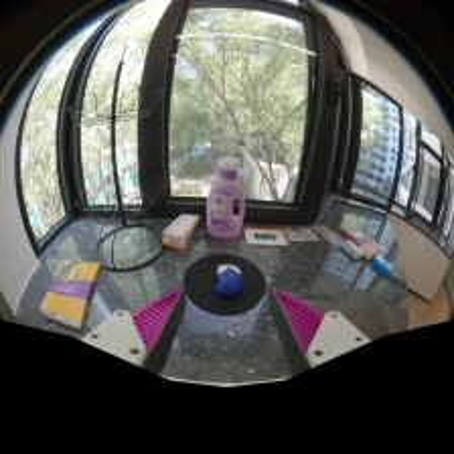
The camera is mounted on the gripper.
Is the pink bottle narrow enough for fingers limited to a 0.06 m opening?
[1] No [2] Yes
1

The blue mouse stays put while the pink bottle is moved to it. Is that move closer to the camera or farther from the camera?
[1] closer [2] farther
1

